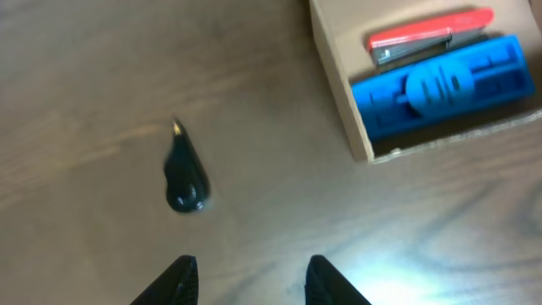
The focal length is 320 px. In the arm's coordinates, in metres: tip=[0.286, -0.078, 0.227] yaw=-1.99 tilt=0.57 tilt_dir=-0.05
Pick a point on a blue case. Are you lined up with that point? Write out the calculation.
Blue case: pixel (474, 78)
Spot straight below the gripper: (299, 208)
Error right in the image ≈ 0.150 m
Error up in the image ≈ 0.115 m
Image right, in the arm's axes = (cos(yaw), sin(yaw)) = (cos(-1.99), sin(-1.99)) = (-0.407, -0.913)
Image up, in the arm's axes = (-sin(yaw), cos(yaw)) = (0.913, -0.407)
Move = error right × image right + error up × image up = 0.150 × (-0.407, -0.913) + 0.115 × (0.913, -0.407) = (0.044, -0.184) m
Goal = tip + move = (0.286, -0.078) + (0.044, -0.184) = (0.330, -0.262) m
Distance to move = √(0.044² + (-0.184)²) = 0.189 m
Lined up (within 0.02 m)? 0.189 ≥ 0.02, so no
